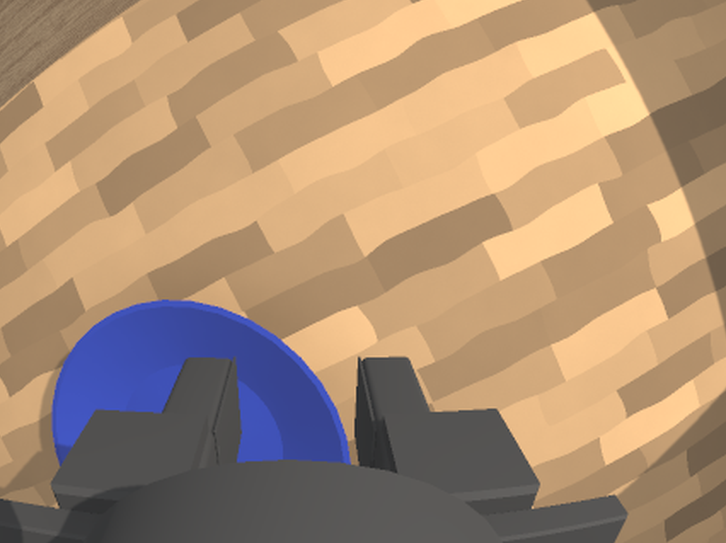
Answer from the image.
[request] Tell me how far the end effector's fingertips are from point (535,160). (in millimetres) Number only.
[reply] 162
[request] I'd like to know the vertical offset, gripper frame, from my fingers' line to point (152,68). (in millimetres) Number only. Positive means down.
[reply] -94
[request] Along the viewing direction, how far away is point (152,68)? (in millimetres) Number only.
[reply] 228
